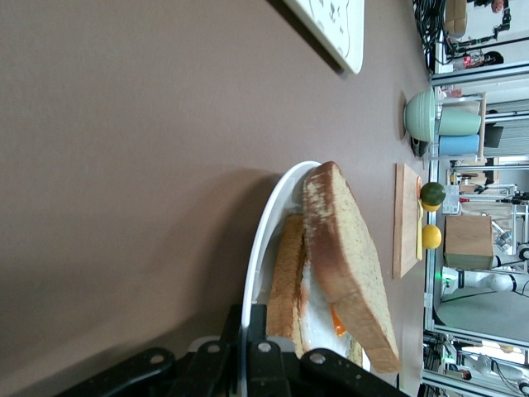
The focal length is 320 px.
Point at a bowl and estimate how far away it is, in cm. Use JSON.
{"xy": [419, 111], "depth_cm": 70.9}
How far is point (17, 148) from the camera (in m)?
0.096
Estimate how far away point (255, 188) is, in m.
0.209
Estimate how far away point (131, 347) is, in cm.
13.1
